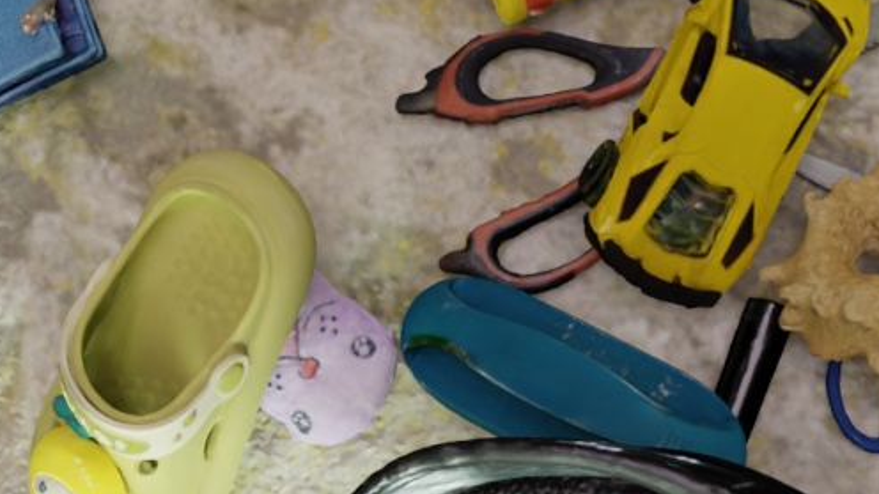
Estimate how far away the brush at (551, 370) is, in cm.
61.3
